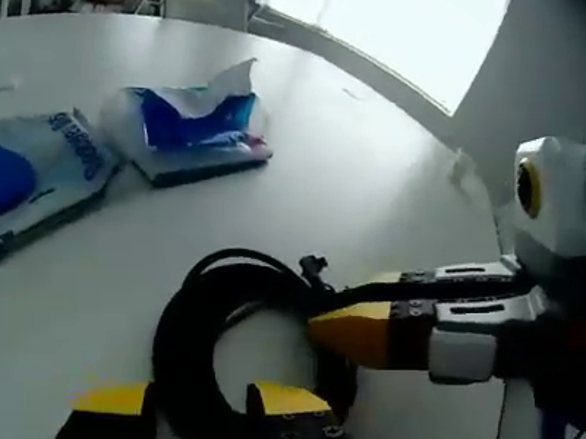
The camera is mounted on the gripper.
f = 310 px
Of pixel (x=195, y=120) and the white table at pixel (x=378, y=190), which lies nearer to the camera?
pixel (x=195, y=120)
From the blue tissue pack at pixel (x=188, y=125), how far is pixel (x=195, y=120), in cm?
0.8 centimetres
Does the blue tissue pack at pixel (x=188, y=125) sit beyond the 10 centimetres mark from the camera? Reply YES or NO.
YES
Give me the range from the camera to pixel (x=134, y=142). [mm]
199 millimetres
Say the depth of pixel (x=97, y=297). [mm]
122 millimetres
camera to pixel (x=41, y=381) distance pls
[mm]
83 millimetres
